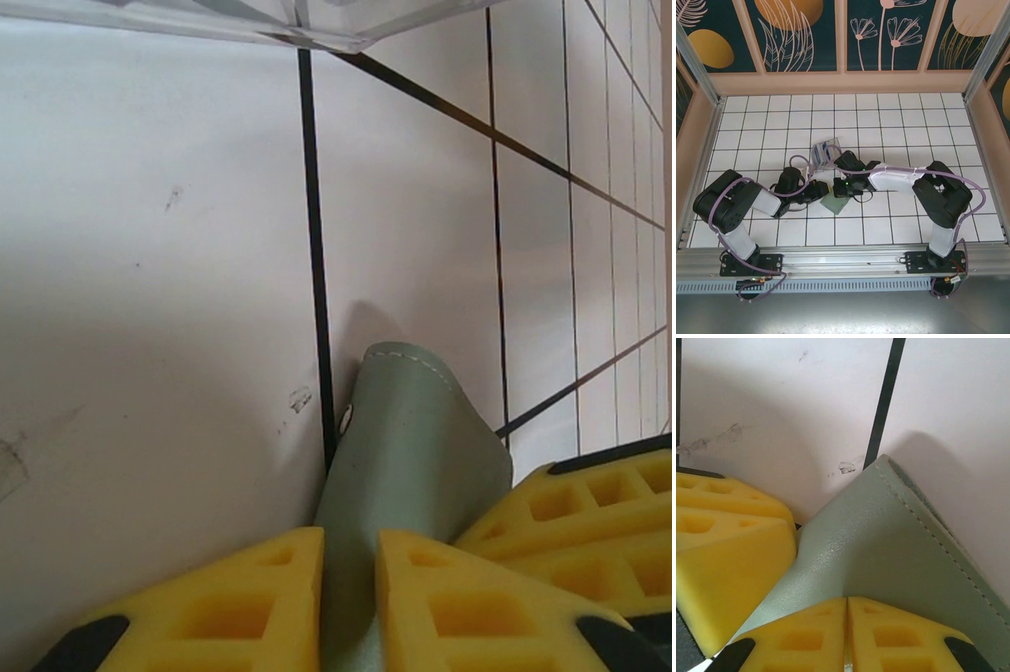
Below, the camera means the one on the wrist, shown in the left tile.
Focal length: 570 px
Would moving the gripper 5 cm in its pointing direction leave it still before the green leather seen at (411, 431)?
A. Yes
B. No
B. No

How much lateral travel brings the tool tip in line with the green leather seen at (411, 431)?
Right by 0.011 m.

